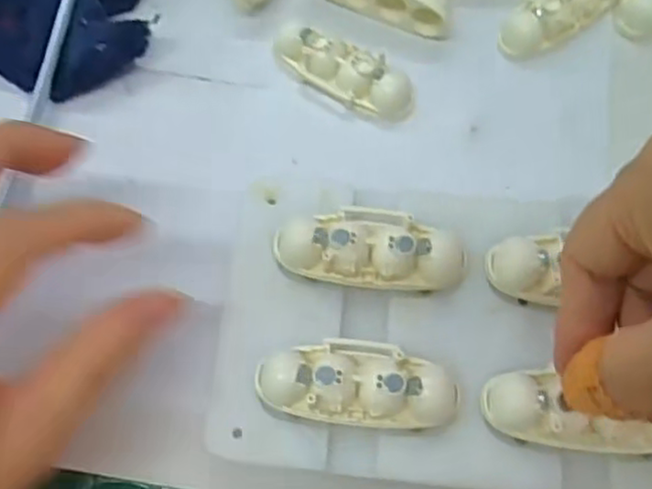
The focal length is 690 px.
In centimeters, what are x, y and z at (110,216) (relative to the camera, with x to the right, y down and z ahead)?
(-6.2, -0.8, 19.8)

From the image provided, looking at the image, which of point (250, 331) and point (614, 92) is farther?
point (614, 92)

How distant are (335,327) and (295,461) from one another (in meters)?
0.045

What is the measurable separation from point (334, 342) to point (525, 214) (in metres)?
0.082

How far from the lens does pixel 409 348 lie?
231 millimetres

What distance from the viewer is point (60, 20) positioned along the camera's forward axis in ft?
0.917

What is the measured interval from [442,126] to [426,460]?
0.133 m

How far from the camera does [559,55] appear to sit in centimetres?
28.9

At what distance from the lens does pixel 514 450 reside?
21.8 cm

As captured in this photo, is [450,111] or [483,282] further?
[450,111]

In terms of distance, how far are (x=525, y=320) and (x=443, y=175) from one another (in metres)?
0.072

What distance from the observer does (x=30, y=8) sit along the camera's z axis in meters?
0.283

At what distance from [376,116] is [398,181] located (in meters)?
0.029

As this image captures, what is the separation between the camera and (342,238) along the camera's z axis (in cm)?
22.8

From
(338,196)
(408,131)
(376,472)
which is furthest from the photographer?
(408,131)

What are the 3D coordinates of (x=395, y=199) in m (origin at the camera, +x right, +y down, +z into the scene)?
(0.025, -0.016, 0.249)

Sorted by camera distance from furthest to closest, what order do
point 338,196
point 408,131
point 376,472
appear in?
1. point 408,131
2. point 338,196
3. point 376,472

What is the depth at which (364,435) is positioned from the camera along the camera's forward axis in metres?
0.222

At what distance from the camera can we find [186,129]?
27.9 cm

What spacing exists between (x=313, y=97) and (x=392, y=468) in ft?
0.492

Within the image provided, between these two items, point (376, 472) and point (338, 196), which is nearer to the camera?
point (376, 472)

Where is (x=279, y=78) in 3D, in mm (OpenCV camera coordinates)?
(-19, -69, 287)

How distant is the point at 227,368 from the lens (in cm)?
22.7
